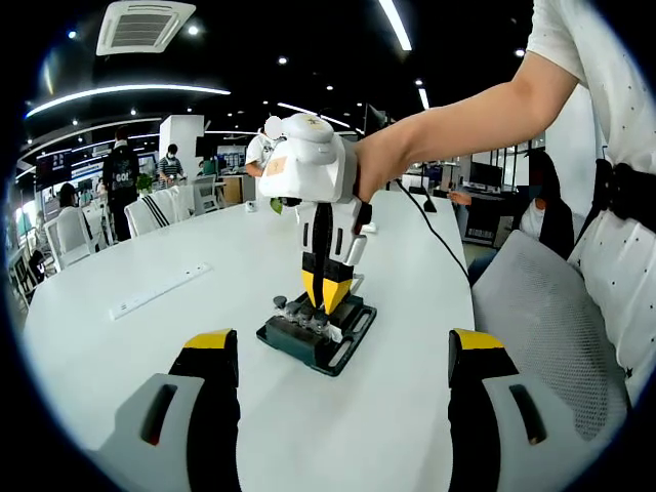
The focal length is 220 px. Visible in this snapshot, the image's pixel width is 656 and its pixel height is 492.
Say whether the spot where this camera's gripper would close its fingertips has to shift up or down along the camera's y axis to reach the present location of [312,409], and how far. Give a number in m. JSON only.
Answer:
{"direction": "down", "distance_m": 0.142}

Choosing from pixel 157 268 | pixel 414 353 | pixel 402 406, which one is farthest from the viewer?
pixel 157 268

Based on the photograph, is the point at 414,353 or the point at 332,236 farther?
the point at 414,353

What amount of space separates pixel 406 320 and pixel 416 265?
23.9cm

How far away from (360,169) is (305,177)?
0.065 m

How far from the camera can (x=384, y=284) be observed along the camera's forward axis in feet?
1.519

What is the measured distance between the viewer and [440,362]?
9.51 inches

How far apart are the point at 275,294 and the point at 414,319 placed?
0.275 meters

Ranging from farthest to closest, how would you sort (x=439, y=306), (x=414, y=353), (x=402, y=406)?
(x=439, y=306)
(x=414, y=353)
(x=402, y=406)

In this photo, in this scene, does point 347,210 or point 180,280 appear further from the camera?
point 180,280

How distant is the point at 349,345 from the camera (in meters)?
0.276

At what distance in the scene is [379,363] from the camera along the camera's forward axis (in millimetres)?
255

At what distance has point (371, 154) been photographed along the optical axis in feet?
0.636

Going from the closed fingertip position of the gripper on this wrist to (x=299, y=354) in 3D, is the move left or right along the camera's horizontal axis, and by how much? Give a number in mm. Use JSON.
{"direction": "left", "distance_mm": 42}

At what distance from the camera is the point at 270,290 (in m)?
0.428

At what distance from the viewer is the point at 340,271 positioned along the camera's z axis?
0.211 m

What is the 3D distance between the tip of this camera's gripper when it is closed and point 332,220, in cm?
11.9

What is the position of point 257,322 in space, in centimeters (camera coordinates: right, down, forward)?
(-12.4, 15.0, 33.0)

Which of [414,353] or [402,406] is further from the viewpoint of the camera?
[414,353]

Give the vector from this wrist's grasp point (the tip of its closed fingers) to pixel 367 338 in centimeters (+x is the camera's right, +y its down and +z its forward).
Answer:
(5.5, 10.5, 18.9)

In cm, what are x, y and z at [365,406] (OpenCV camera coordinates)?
(4.1, 20.1, 18.8)

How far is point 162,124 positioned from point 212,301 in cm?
527.5

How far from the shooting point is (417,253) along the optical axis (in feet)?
2.054

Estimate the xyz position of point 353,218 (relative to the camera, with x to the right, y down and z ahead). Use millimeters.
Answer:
(20, -14, 192)

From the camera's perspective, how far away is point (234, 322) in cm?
32.2

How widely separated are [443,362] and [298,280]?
343mm

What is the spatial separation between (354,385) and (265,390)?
111 mm
